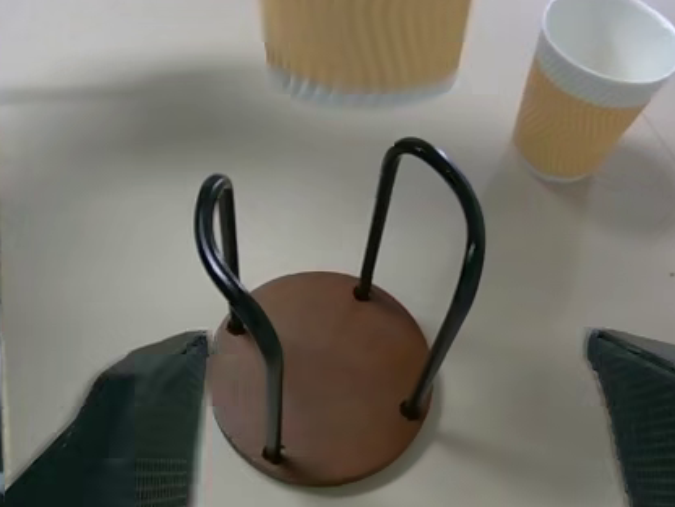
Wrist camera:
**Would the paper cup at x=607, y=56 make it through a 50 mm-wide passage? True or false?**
False.

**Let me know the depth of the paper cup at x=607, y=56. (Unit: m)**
That's 0.35 m.

